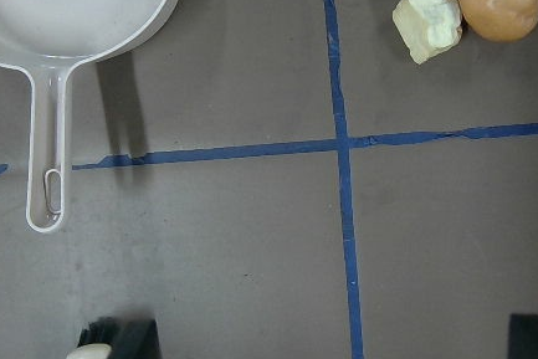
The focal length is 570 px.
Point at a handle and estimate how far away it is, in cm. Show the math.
Position in the image: (50, 132)
Opposite edges: (47, 231), (50, 69)
Size in pixels = √((50 − 47)² + (231 − 69)²) = 162 px
Physical size ≈ 12.9 cm
Distance from the camera = focal length × physical size ÷ size in pixels = 570 × 12.9 ÷ 162 = 45.4 cm
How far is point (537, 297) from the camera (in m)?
0.496
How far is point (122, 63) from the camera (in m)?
0.514
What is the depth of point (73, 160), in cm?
51.6
